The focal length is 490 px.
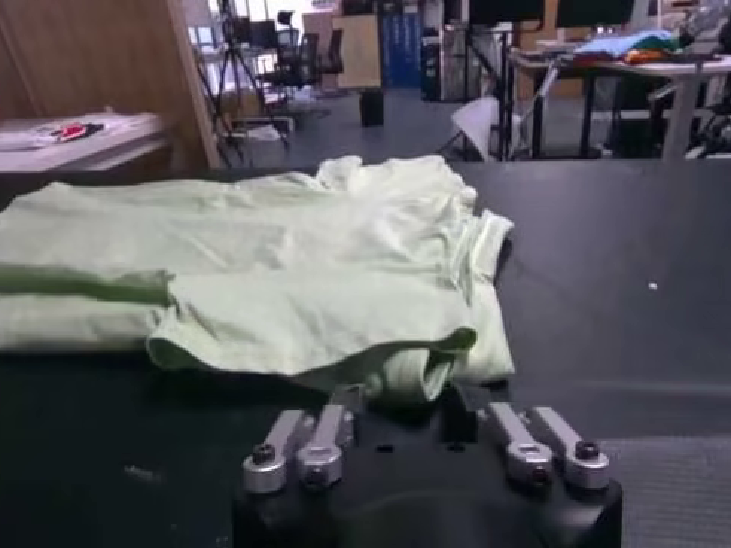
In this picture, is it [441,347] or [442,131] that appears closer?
[441,347]

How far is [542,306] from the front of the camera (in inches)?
12.03

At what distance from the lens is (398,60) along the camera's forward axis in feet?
24.01

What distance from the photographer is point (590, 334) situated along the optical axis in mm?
274

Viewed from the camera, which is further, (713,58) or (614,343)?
(713,58)

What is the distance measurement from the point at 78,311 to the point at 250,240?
146 millimetres

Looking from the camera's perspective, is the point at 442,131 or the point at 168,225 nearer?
the point at 168,225

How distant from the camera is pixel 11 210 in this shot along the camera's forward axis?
541 mm

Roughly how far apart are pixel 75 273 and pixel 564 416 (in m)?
0.32

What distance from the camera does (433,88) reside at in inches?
249.90

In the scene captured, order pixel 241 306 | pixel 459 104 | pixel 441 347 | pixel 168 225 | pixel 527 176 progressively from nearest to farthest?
1. pixel 441 347
2. pixel 241 306
3. pixel 168 225
4. pixel 527 176
5. pixel 459 104

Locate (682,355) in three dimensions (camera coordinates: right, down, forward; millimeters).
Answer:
(168, 43, 250)

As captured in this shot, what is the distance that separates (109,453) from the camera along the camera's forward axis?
0.23m

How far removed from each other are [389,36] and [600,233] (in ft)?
24.85

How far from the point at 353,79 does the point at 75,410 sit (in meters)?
7.80

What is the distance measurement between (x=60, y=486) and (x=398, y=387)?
6.19 inches

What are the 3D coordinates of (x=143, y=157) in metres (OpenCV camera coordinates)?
(-0.524, -0.276, 1.178)

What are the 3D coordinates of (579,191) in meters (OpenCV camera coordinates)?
(0.215, -0.083, 0.481)

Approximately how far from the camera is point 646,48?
1.52 m

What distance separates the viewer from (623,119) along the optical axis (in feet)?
11.41

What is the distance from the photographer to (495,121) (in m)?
3.25

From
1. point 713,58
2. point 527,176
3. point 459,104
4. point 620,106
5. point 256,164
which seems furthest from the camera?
point 459,104

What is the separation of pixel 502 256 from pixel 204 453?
24.9 cm
